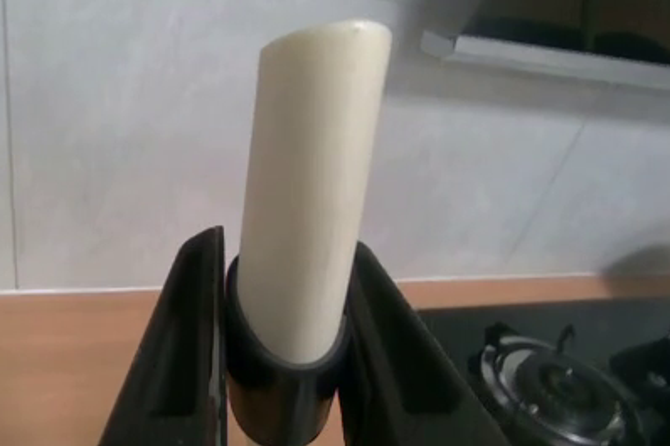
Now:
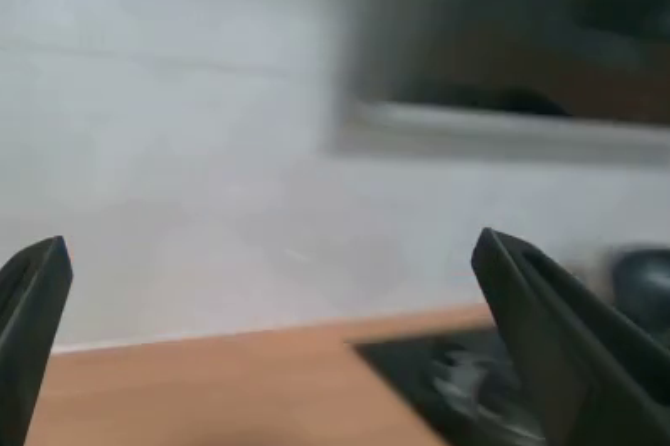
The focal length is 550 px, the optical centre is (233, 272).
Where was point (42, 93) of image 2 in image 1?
out of view
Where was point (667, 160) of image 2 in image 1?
out of view
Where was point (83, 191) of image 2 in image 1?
[78, 111]
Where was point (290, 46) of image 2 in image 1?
out of view
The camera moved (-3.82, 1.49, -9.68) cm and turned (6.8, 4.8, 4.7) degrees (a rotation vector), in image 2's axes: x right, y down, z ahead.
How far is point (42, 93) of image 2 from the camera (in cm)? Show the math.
Same point in image 1: out of view, so can't triangulate
Depth ≈ 60.6 cm
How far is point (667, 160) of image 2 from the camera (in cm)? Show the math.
Same point in image 1: out of view, so can't triangulate
Depth ≈ 109.8 cm
